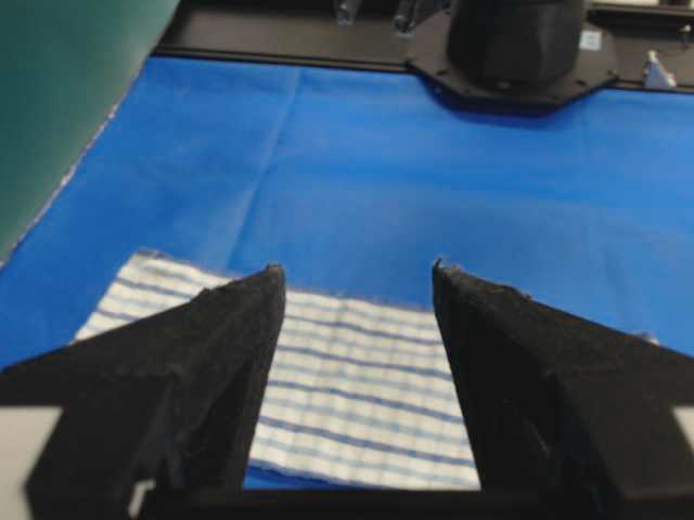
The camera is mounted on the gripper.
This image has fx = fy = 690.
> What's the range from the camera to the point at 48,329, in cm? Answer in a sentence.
The point at 48,329 is at a depth of 46.1 centimetres.
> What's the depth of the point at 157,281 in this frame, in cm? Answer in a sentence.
The point at 157,281 is at a depth of 49.2 centimetres.
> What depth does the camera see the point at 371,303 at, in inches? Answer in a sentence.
Along the camera's viewing axis, the point at 371,303 is 18.5 inches out.
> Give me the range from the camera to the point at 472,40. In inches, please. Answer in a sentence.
The point at 472,40 sits 25.0 inches from the camera.
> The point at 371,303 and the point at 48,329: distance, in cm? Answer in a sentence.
As the crow flies, the point at 371,303 to the point at 48,329 is 21.8 centimetres.
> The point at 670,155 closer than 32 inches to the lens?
Yes
